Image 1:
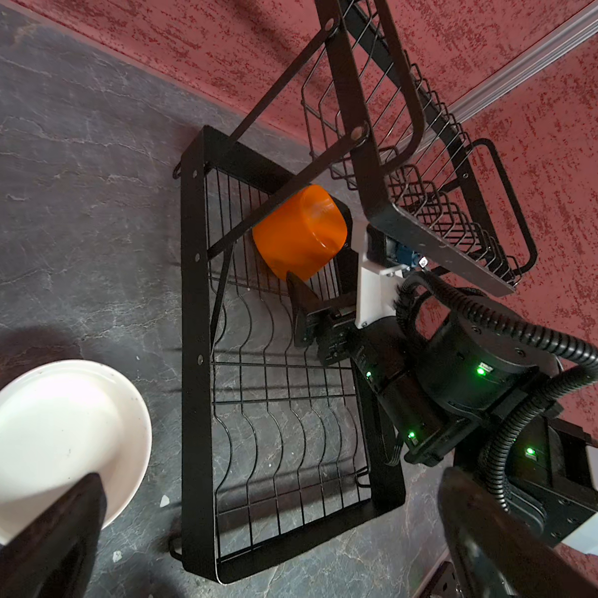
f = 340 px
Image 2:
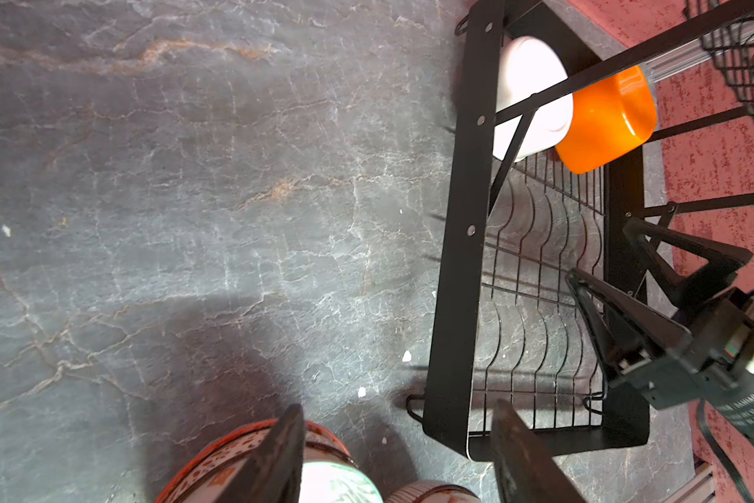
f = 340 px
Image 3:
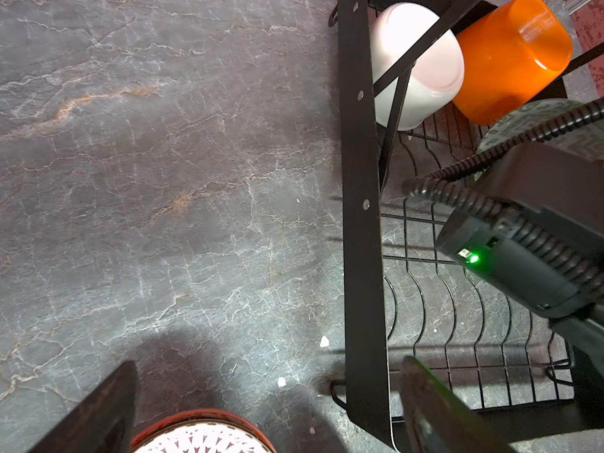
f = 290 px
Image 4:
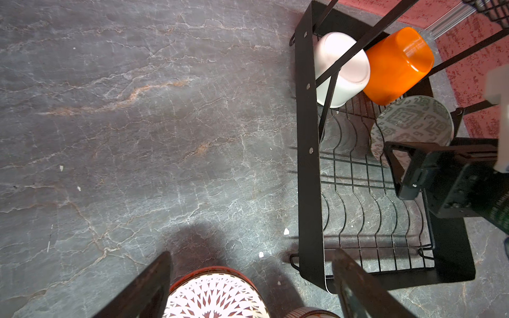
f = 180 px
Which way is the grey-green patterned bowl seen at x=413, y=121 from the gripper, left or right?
Right
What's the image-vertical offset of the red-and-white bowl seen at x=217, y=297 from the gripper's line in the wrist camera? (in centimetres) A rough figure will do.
Down: 13 centimetres
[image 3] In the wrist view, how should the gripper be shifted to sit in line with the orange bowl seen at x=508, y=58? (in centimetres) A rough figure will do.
Right: 24 centimetres, then up: 8 centimetres
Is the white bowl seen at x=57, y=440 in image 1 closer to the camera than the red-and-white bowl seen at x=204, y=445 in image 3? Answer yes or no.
No
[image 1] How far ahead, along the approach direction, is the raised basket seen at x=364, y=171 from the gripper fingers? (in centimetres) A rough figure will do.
About 15 centimetres
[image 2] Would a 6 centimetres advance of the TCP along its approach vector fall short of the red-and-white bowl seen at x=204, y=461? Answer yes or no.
No
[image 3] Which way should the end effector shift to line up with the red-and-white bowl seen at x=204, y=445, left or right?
Left
